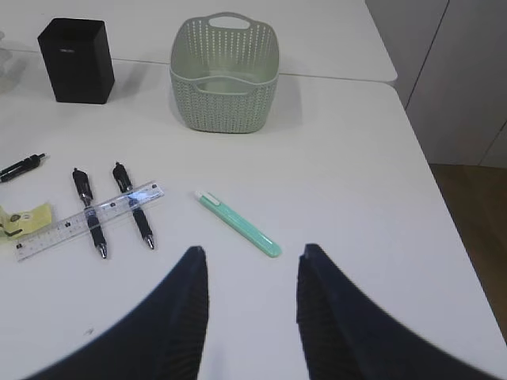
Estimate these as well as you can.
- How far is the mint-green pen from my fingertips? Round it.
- 0.32 m
